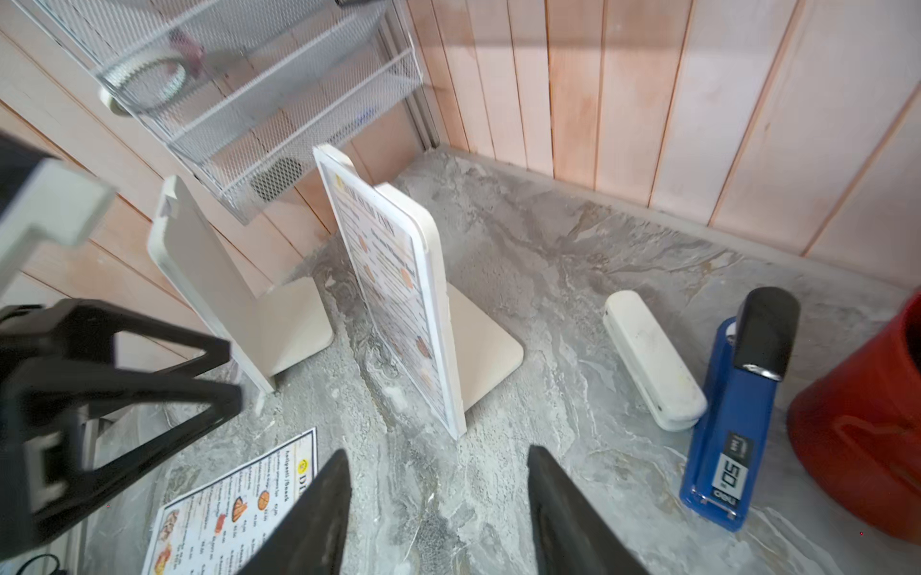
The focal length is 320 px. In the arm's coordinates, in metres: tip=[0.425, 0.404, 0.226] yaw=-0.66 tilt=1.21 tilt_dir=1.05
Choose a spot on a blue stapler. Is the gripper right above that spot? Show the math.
Blue stapler: pixel (749, 358)
Spot straight below the gripper: (537, 542)
Gap right in the image ≈ 0.164 m
Gap up in the image ≈ 0.086 m
Image right, in the arm's axes = (cos(yaw), sin(yaw)) = (cos(-0.66), sin(-0.66)) = (0.790, -0.613)
Image up, in the arm's axes = (-sin(yaw), cos(yaw)) = (0.613, 0.790)
Move = gap right * image right + gap up * image up = 0.164 * (0.790, -0.613) + 0.086 * (0.613, 0.790) = (0.182, -0.033) m
Goal = tip + move = (0.425, 0.404) + (0.182, -0.033) = (0.607, 0.371) m
Length of the move = sqrt(0.182^2 + (-0.033)^2) = 0.185 m
Lined up (within 0.02 m)? 0.185 >= 0.02, so no
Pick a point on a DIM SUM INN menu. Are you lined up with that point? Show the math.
DIM SUM INN menu: pixel (216, 525)
Spot straight below the gripper: (537, 542)
Gap right in the image ≈ -0.328 m
Gap up in the image ≈ 0.019 m
Image right, in the arm's axes = (cos(yaw), sin(yaw)) = (cos(-0.66), sin(-0.66)) = (0.790, -0.613)
Image up, in the arm's axes = (-sin(yaw), cos(yaw)) = (0.613, 0.790)
Move = gap right * image right + gap up * image up = -0.328 * (0.790, -0.613) + 0.019 * (0.613, 0.790) = (-0.247, 0.216) m
Goal = tip + move = (0.425, 0.404) + (-0.247, 0.216) = (0.178, 0.620) m
Length of the move = sqrt((-0.247)^2 + 0.216^2) = 0.328 m
Lined up (within 0.02 m)? 0.328 >= 0.02, so no
